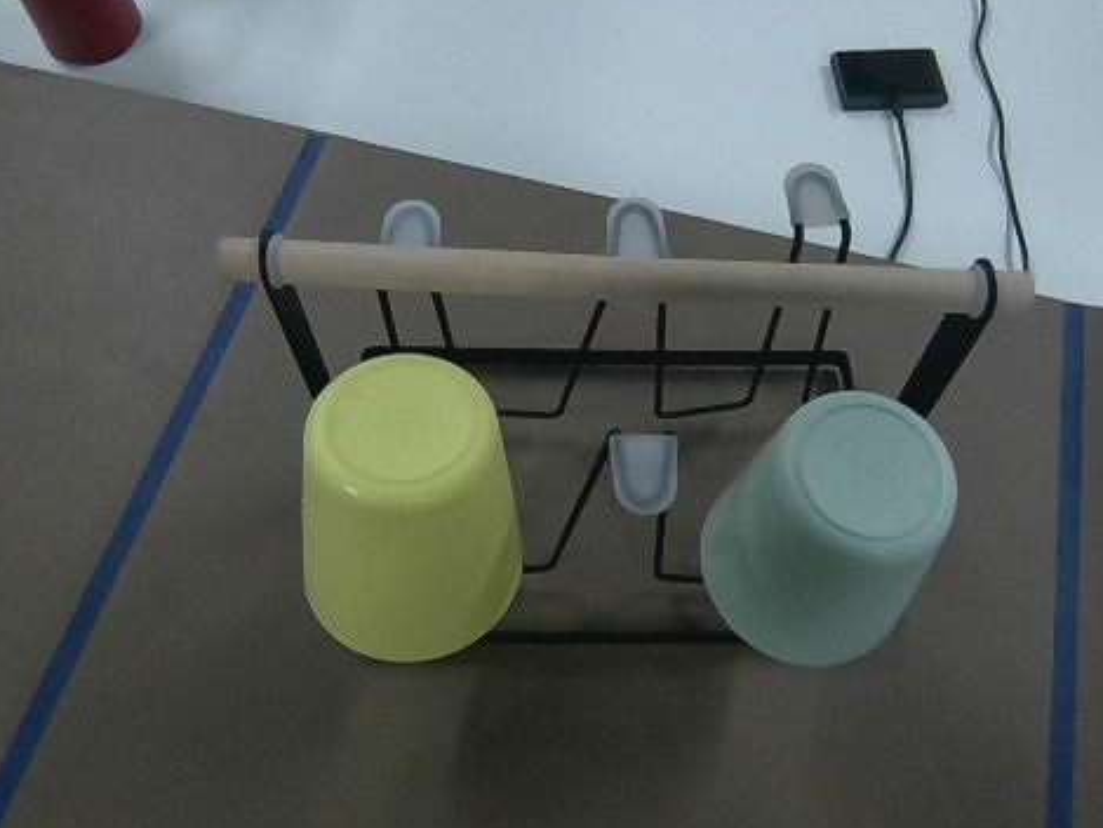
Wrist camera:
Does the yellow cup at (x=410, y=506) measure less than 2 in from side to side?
no

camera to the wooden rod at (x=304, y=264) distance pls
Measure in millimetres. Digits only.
331

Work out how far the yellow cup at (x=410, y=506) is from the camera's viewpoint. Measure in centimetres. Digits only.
31.8

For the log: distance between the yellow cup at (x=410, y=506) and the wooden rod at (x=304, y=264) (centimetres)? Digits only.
8.1

